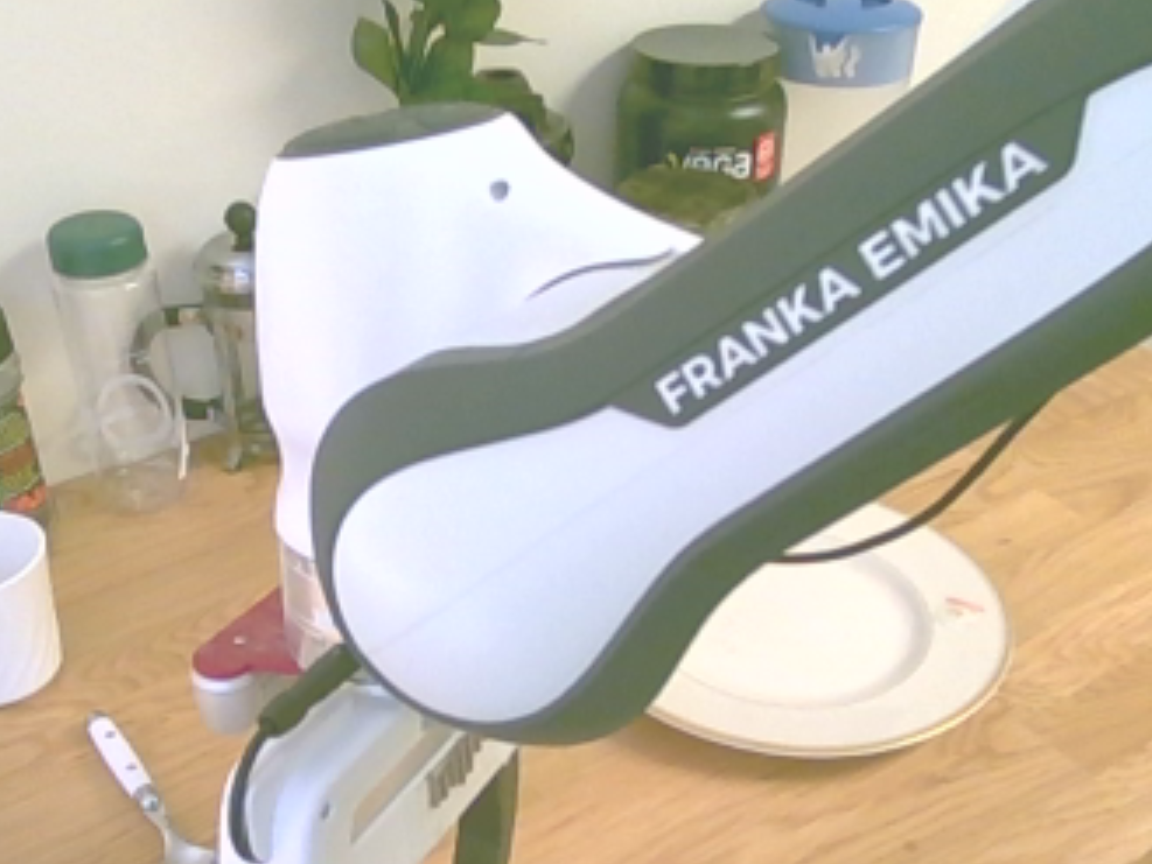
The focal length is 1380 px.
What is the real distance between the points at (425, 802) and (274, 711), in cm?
8.9
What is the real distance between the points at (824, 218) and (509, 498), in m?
0.084
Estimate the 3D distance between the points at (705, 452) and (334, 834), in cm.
20.6
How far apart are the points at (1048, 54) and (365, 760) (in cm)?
28.4
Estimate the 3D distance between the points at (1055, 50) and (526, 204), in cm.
17.1
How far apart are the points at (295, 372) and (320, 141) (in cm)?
6.5
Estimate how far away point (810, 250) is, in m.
0.253
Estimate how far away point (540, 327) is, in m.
0.318
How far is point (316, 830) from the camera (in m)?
0.416
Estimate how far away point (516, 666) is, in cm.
30.0
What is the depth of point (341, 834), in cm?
43.0
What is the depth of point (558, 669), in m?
0.300
